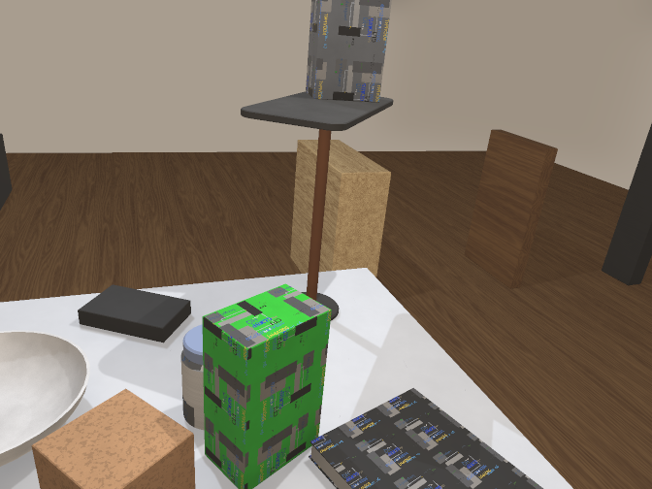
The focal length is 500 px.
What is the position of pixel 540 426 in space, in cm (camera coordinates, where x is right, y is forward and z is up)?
(77.8, 181.5, -65.9)

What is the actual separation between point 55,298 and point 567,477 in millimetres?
1609

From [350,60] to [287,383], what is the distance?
0.416m

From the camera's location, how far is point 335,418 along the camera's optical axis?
0.552m

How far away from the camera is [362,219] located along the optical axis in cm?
225.7

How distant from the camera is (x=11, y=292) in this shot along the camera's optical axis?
2334 millimetres

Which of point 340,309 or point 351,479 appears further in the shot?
point 340,309

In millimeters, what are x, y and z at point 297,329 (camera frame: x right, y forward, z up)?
(-24, 427, -72)

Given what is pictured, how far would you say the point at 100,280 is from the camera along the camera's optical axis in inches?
98.40

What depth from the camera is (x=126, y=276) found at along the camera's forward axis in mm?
2566

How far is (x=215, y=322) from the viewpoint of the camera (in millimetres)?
419

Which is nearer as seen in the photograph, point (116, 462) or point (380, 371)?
point (116, 462)

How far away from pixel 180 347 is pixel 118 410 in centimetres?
21.2

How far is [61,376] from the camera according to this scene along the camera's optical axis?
54.8 centimetres

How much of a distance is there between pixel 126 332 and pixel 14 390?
0.472 feet

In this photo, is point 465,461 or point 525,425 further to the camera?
point 525,425

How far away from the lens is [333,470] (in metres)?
0.470
